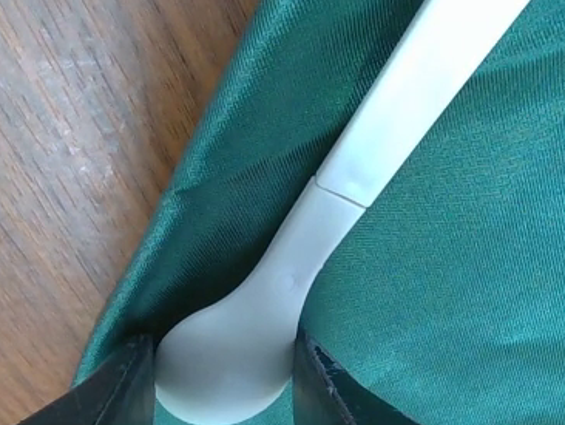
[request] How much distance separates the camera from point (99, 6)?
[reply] The distance between the lens and point (99, 6) is 4.5 in.
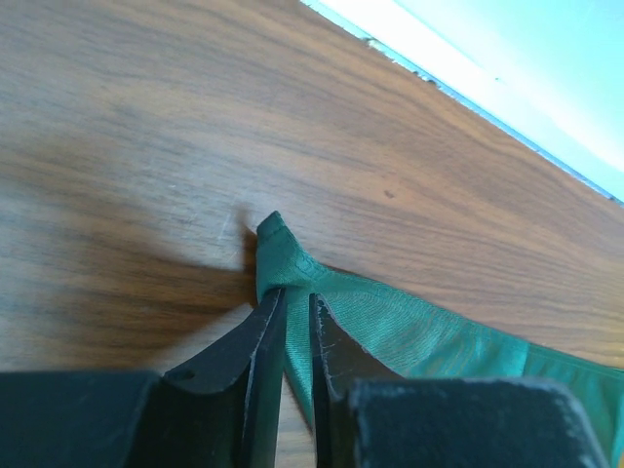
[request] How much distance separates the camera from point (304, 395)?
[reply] The distance between the lens and point (304, 395) is 6.7 in.
